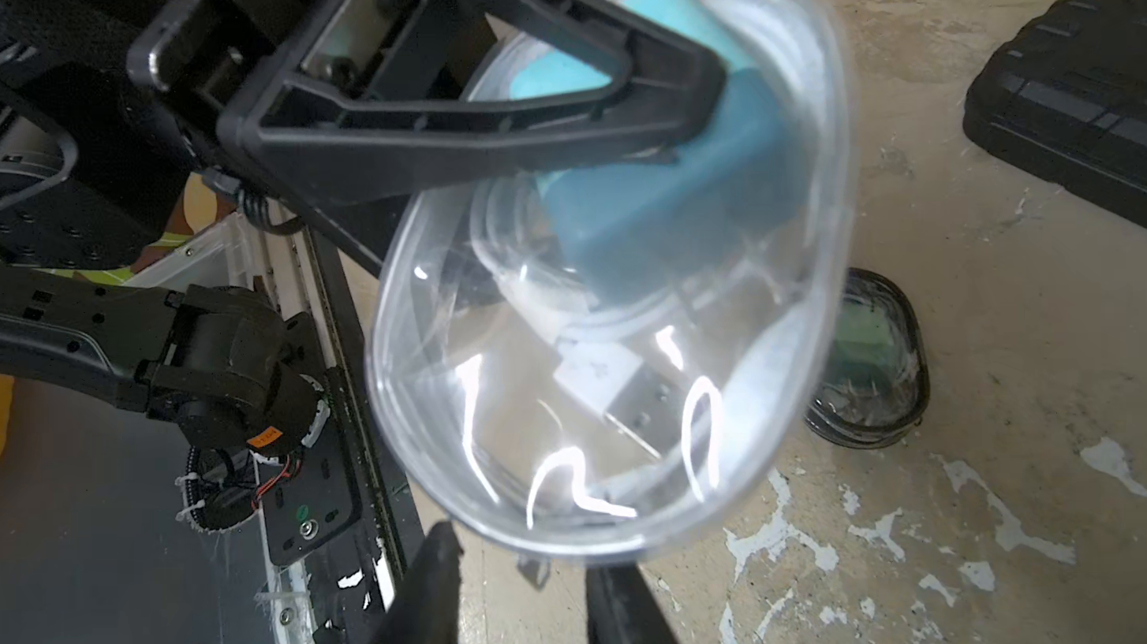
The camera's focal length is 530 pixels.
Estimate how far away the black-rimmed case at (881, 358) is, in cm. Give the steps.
True size ≈ 9.9 cm
Edge pixels: (855, 448), (902, 291)
Apparent size = sqrt((902 - 855)^2 + (448 - 291)^2) = 164 px
Distance = focal length * true size / apparent size = 530 * 9.9 / 164 = 32.0 cm
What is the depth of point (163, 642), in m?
0.386
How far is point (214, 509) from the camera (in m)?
0.427
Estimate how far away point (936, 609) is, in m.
0.283
